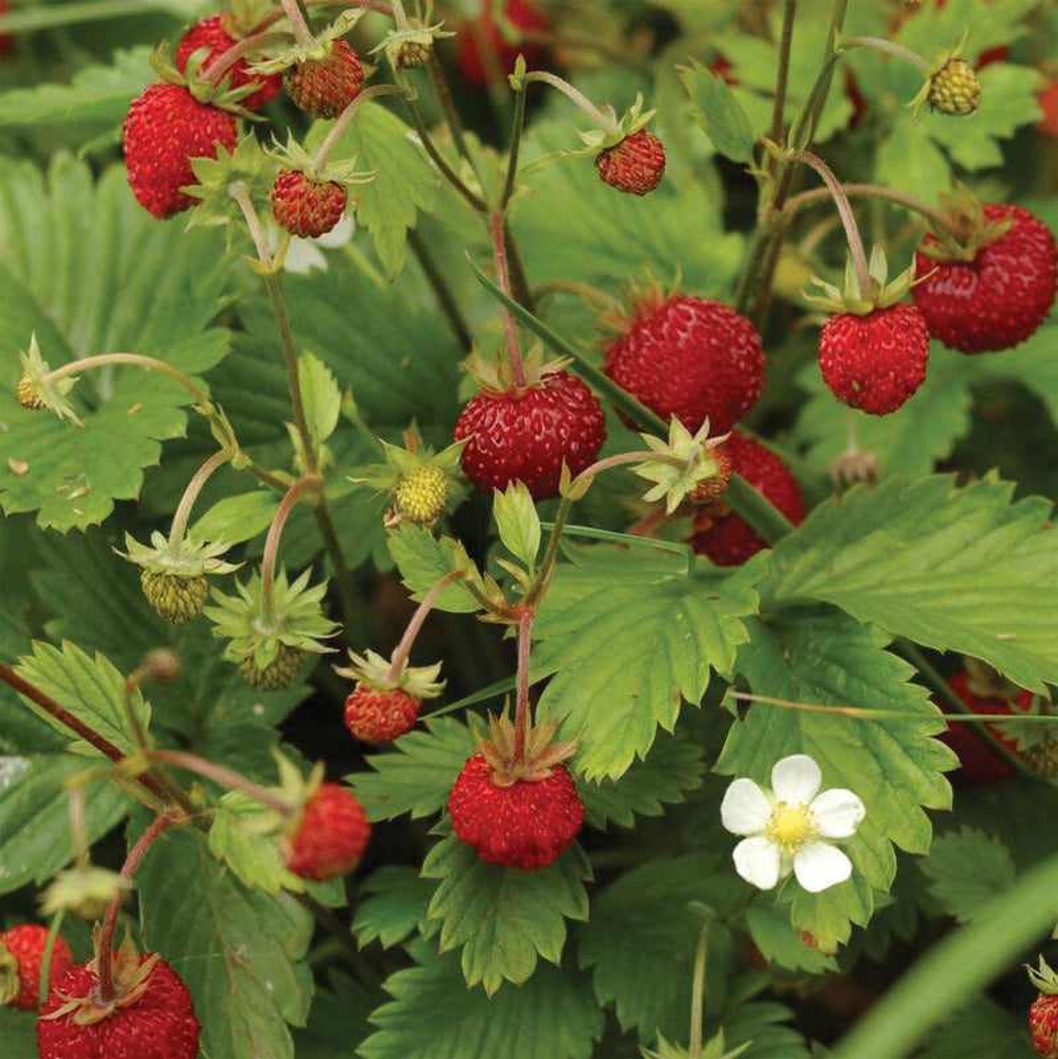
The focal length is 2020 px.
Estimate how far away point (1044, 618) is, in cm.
21.2
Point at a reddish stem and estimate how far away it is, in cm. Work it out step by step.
Location: (118, 897)
Edges: (99, 1002), (168, 809)
Apparent span = √((168 − 99)² + (1002 − 809)²) = 205 px
Physical span ≈ 1.9 cm
Distance from the camera = focal length × physical span ÷ apparent span = 2020 × 1.9 ÷ 205 = 18.7 cm
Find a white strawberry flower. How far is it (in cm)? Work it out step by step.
Location: (791, 826)
Edges: (724, 803), (851, 861)
Apparent span = √((851 − 724)² + (861 − 803)²) = 140 px
Physical span ≈ 1.4 cm
Distance from the camera = focal length × physical span ÷ apparent span = 2020 × 1.4 ÷ 140 = 20.2 cm
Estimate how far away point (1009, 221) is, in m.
0.219
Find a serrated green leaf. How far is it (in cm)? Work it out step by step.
Location: (843, 748)
Edges: (806, 611), (866, 920)
Apparent span = √((866 − 806)² + (920 − 611)²) = 315 px
Physical span ≈ 3.2 cm
Distance from the camera = focal length × physical span ÷ apparent span = 2020 × 3.2 ÷ 315 = 20.5 cm
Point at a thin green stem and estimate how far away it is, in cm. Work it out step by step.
Location: (275, 545)
Edges: (265, 623), (298, 479)
Apparent span = √((298 − 265)² + (623 − 479)²) = 148 px
Physical span ≈ 1.4 cm
Distance from the camera = focal length × physical span ÷ apparent span = 2020 × 1.4 ÷ 148 = 19.1 cm
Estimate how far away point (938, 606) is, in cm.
21.6
